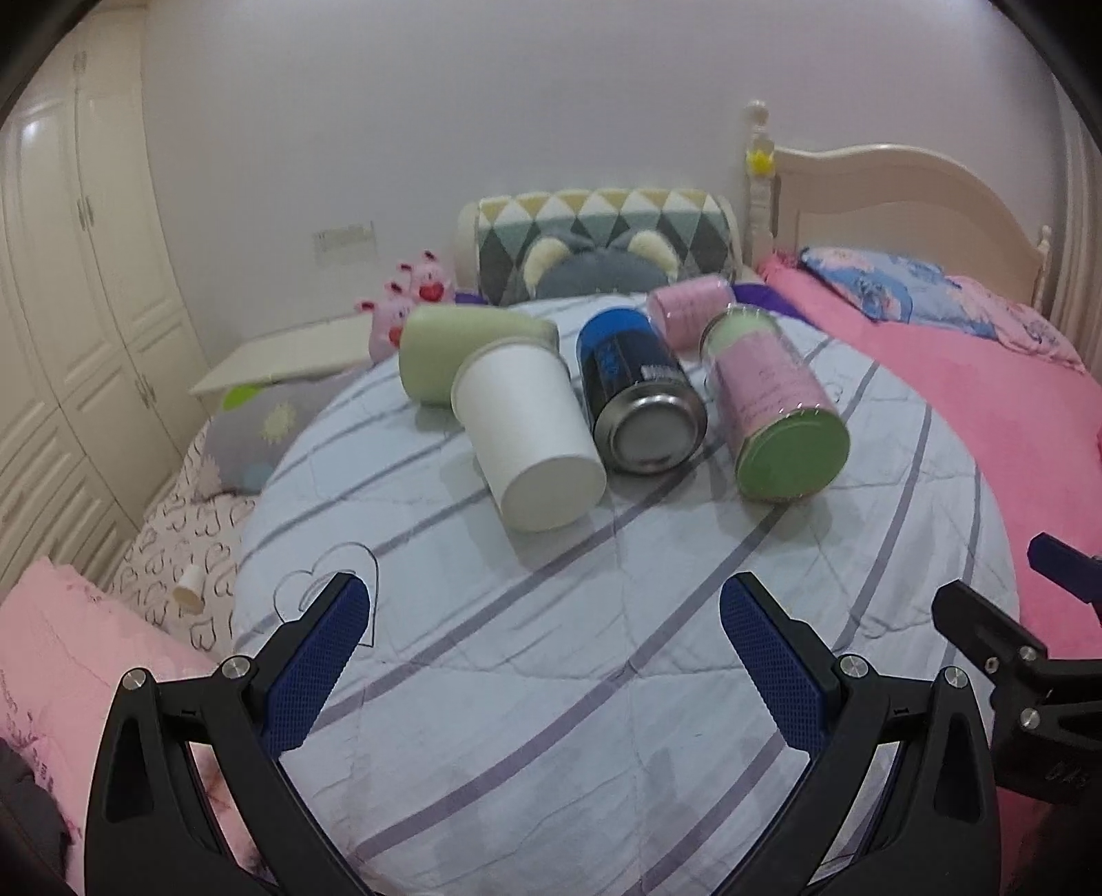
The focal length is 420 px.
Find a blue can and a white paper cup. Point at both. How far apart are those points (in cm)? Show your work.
Blue can: at (648, 418), depth ≈ 21.5 cm
White paper cup: at (518, 409), depth ≈ 20.1 cm
Difference in the image plane ≈ 6.7 cm
Depth difference = 21.5 − 20.1 = 1.4 cm
Total distance = √(difference in the image plane² + depth difference²) = √(6.7² + 1.4²) = 6.8 cm
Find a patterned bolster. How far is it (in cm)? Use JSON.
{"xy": [690, 219], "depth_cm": 91.3}
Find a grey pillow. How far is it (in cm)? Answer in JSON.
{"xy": [250, 437], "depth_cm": 92.1}
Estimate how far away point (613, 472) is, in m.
0.244
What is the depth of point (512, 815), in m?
0.106
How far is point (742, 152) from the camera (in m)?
0.882
